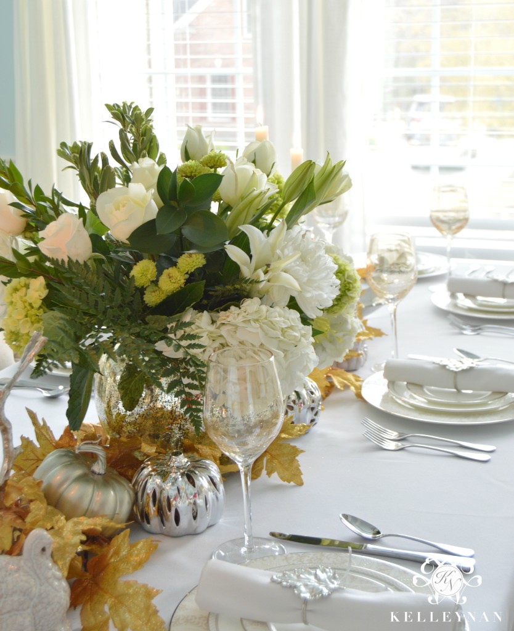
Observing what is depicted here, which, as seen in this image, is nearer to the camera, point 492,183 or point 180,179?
point 180,179

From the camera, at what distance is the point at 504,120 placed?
3109 mm

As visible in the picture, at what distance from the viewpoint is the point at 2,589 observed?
59 centimetres

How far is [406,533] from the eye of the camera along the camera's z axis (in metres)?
0.81

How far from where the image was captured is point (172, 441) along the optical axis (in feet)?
2.93

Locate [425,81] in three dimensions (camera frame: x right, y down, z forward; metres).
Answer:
(0.76, -1.05, 3.19)

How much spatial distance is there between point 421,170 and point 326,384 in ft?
7.78

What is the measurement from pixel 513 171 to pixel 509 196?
11 centimetres

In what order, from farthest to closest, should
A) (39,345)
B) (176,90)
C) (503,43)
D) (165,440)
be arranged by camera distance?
(176,90), (503,43), (165,440), (39,345)

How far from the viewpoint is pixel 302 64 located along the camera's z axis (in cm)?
310

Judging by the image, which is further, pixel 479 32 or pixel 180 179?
pixel 479 32

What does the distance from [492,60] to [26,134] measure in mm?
2259

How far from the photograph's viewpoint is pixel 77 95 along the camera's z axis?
349cm

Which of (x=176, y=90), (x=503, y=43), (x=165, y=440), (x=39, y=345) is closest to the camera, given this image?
(x=39, y=345)

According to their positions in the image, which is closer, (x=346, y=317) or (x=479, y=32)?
(x=346, y=317)

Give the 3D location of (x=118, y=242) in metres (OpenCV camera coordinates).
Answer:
(-0.17, -0.09, 0.86)

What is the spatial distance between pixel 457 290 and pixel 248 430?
106 centimetres

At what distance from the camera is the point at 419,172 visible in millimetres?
3334

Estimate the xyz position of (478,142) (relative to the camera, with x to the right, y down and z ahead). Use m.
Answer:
(0.99, -0.77, 3.18)

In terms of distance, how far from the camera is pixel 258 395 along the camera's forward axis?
694 mm

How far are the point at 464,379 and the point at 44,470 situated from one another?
26.4 inches

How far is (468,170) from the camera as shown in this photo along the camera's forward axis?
3260 millimetres

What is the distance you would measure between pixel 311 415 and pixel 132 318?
365 millimetres
